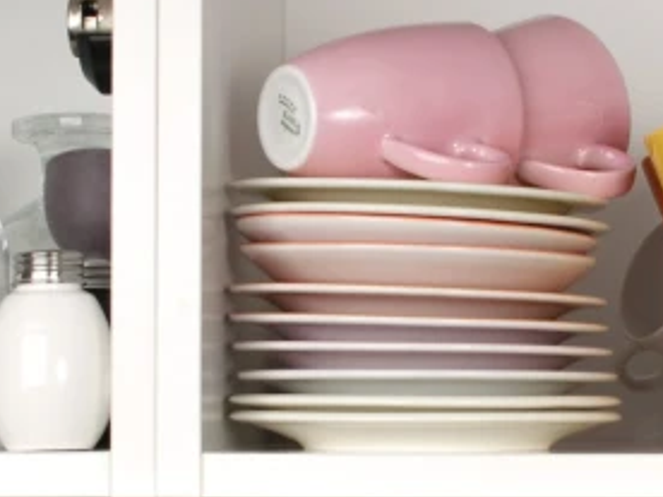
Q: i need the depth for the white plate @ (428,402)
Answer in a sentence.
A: The white plate @ (428,402) sits 96.4 centimeters from the camera.
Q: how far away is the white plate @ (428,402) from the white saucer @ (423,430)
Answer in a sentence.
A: As the crow flies, the white saucer @ (423,430) to the white plate @ (428,402) is 1.3 centimeters.
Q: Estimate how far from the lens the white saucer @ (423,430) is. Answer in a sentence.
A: The camera sees the white saucer @ (423,430) at a depth of 97.1 centimeters.
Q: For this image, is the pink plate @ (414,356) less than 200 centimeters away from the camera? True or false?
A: true
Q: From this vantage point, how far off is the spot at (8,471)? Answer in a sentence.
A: The depth of the spot at (8,471) is 94.8 centimeters.
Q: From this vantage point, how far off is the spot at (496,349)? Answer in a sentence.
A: The camera sees the spot at (496,349) at a depth of 97.6 centimeters.
